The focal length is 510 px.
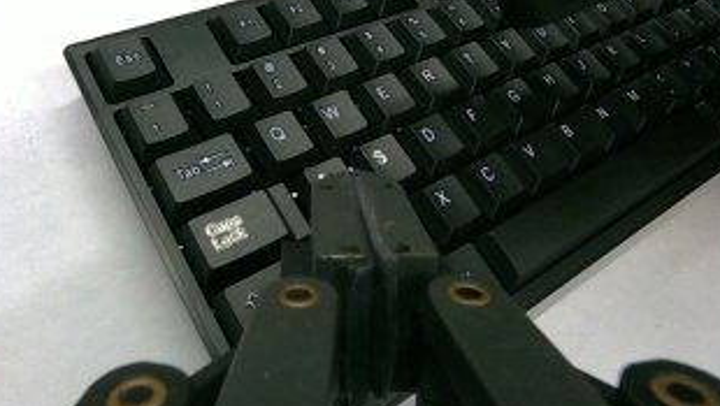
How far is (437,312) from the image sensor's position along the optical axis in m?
0.067

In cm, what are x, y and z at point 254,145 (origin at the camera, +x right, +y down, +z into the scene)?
(-3.0, -1.6, 13.8)

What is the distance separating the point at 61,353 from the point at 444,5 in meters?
0.162

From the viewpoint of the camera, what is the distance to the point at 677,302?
0.176 metres

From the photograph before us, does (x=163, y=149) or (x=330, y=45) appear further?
(x=330, y=45)

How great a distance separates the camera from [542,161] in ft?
0.532

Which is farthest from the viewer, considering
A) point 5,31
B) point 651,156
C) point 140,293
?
point 651,156

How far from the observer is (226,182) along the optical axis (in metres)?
0.128

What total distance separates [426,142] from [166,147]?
74mm

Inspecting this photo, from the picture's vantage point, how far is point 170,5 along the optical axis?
176 mm

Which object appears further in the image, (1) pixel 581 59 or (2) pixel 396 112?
(1) pixel 581 59

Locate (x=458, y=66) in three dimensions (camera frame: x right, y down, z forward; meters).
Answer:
(0.033, -0.046, 0.172)

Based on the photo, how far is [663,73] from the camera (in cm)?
20.0

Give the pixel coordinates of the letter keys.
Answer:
(365, 163)

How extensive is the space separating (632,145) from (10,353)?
19.6 cm

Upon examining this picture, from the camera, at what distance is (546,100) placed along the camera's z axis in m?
0.175

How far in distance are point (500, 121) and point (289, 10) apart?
77mm

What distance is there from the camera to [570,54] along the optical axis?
197 millimetres
